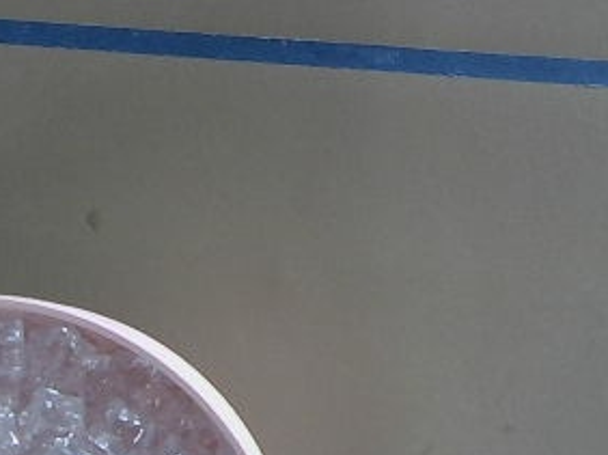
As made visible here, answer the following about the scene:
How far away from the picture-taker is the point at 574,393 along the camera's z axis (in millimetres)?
388

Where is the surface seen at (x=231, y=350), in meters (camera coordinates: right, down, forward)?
(-0.028, 0.048, 0.403)

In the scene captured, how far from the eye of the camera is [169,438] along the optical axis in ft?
1.188

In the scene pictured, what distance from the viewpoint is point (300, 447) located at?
0.402 meters

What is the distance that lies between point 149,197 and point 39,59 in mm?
72

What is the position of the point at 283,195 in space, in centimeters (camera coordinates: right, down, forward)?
(-0.8, -1.3, 39.7)

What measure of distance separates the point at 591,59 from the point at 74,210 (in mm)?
214

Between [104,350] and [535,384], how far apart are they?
164mm

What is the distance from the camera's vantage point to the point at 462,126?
38.7 cm

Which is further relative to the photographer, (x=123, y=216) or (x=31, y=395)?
(x=123, y=216)

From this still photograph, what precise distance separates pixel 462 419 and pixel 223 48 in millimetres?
174

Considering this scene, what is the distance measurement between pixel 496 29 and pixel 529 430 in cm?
15.6

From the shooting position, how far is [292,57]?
0.393 m

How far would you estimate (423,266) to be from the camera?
1.288 ft

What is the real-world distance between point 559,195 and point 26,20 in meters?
0.225

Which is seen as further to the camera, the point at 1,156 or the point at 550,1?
the point at 1,156

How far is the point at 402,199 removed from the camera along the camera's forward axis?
15.43 inches

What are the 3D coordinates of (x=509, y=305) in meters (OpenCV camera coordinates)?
(0.080, 0.030, 0.389)

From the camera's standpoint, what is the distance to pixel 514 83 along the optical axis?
0.384m

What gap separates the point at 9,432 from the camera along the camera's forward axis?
36.8cm
